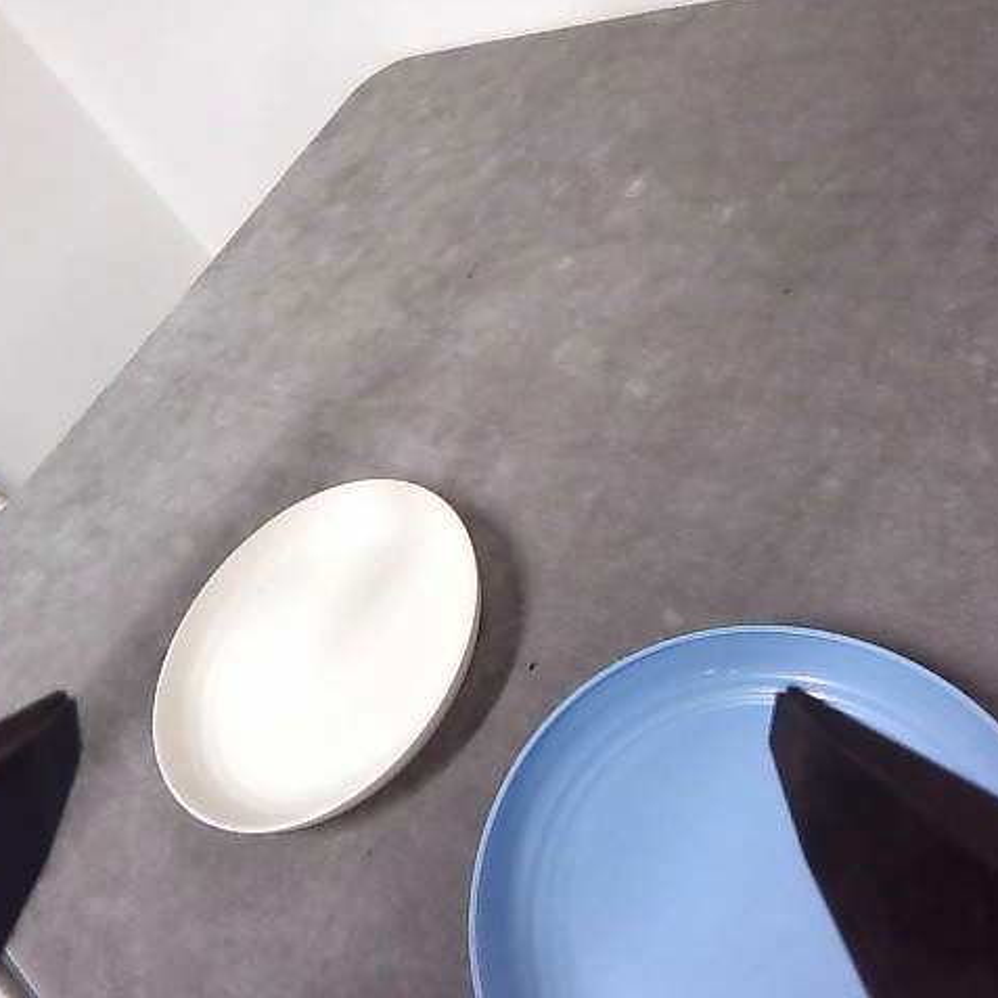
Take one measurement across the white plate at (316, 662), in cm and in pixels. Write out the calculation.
Physical size ≈ 19.4 cm
Edge pixels: (177, 799), (457, 519)
Size in the image = √((457 − 177)² + (799 − 519)²) = 396 px
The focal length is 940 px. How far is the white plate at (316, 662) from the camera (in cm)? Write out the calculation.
Distance from the camera = focal length × physical size ÷ size in the image = 940 × 19.4 ÷ 396 = 46.1 cm
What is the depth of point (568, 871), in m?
0.362
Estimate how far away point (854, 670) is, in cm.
34.1
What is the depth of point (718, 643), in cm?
36.6
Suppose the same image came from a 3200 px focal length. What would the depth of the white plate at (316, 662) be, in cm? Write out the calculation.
Distance from the camera = focal length × physical size ÷ size in the image = 3200 × 19.4 ÷ 396 = 156.8 cm
